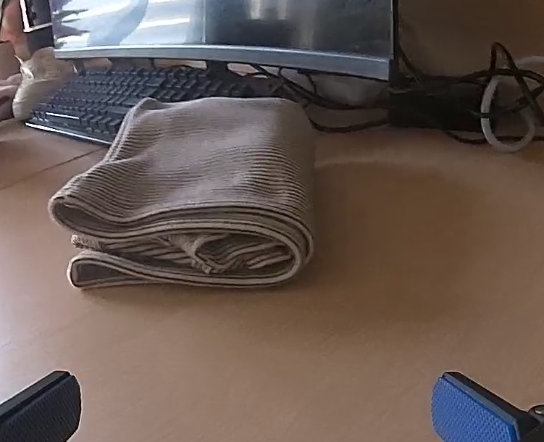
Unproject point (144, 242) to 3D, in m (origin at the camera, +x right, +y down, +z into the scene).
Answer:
(-0.076, 0.012, 0.317)

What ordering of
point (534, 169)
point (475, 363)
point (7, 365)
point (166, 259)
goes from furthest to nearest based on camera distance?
point (534, 169)
point (166, 259)
point (7, 365)
point (475, 363)

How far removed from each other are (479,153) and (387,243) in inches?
6.75

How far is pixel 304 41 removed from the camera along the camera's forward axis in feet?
1.362

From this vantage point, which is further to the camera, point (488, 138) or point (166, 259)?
point (488, 138)

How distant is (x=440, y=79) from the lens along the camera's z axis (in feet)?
1.723

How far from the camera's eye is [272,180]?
0.327 metres

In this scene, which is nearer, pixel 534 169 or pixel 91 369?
pixel 91 369

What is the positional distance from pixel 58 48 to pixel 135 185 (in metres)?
0.602

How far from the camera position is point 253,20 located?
454 millimetres

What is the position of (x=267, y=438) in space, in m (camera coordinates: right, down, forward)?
(-0.001, 0.089, 0.209)

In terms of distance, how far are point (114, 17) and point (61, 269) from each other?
41.1 centimetres

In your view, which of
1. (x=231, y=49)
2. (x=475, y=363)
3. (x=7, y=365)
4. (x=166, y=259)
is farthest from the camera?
(x=231, y=49)

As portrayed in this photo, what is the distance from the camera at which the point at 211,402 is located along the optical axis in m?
0.232

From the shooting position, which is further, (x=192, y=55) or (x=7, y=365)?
(x=192, y=55)

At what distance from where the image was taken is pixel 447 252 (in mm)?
316

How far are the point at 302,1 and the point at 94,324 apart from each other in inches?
11.18

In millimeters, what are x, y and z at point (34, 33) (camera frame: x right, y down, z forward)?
(-579, -468, 1191)

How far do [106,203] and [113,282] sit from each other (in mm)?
50

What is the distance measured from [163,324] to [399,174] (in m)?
0.231

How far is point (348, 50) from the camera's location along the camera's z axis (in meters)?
0.383

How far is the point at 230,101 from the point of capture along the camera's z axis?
0.415 m

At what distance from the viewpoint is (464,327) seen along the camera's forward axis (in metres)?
0.255
